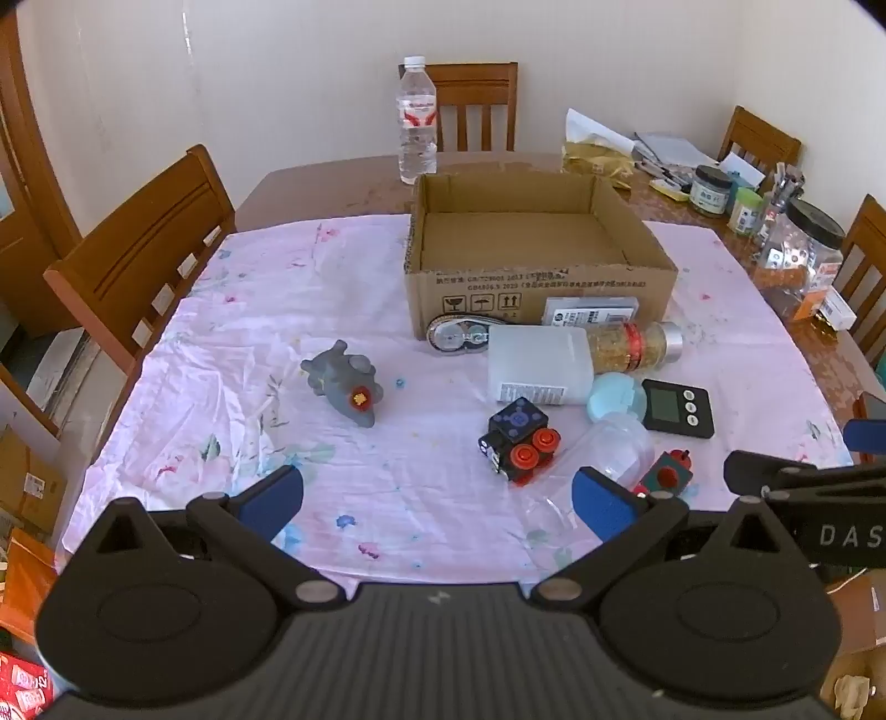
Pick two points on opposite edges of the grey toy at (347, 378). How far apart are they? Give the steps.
Actual size ≈ 4.4 cm
Endpoints: (330, 402), (365, 356)
Size in pixels = sqrt((365 - 330)^2 + (402 - 356)^2) = 58 px
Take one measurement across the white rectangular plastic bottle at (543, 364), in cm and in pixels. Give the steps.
Actual size ≈ 8.1 cm
Endpoints: (489, 364), (592, 364)
Size in pixels = 592 - 489 = 103 px
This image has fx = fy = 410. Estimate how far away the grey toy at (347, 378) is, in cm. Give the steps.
Distance = focal length * actual size / size in pixels = 410 * 4.4 / 58 = 31.1 cm
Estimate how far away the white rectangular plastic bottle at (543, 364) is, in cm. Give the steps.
Distance = focal length * actual size / size in pixels = 410 * 8.1 / 103 = 32.2 cm
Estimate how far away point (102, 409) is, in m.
1.351
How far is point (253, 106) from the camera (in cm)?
112.0
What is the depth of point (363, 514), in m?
0.274
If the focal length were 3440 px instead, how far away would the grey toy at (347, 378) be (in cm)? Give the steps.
Distance = focal length * actual size / size in pixels = 3440 * 4.4 / 58 = 261.0 cm
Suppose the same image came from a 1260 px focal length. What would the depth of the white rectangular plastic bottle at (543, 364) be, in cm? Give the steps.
Distance = focal length * actual size / size in pixels = 1260 * 8.1 / 103 = 99.1 cm
